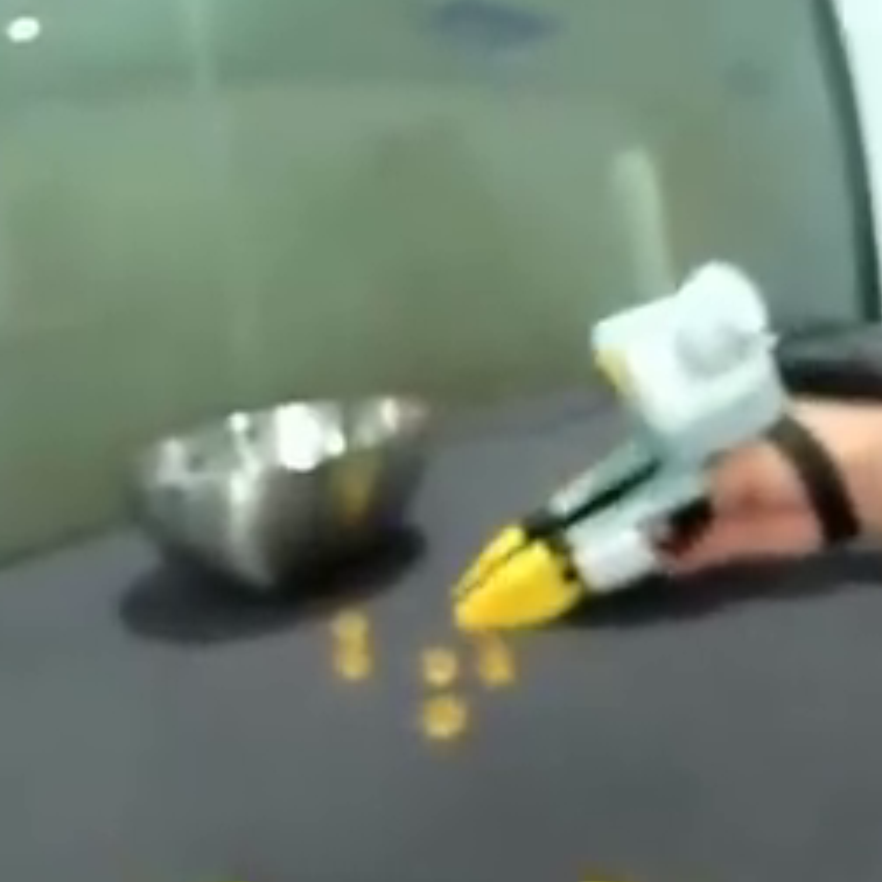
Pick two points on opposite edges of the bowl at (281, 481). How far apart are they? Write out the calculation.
Physical size ≈ 16.5 cm
Edges: (134, 511), (420, 482)
Apparent size = √((420 − 134)² + (511 − 482)²) = 287 px
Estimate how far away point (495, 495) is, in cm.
56.8
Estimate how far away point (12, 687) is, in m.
0.367
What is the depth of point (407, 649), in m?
0.355
